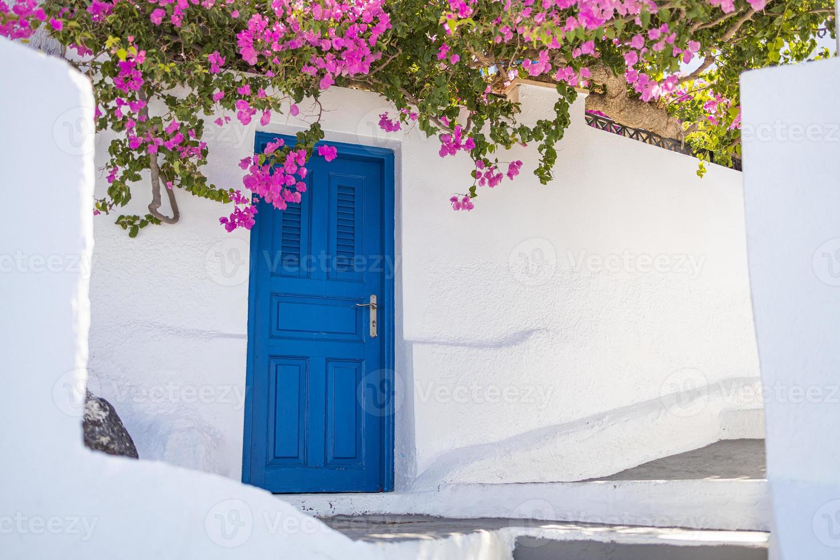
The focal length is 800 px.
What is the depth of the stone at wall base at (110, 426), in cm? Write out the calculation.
Edge pixels: (86, 390), (124, 456)
Real size ≈ 31.8 cm
Size in pixels = √((124 − 86)² + (456 − 390)²) = 76 px
Distance = focal length × real size / size in pixels = 800 × 31.8 / 76 = 334.7 cm
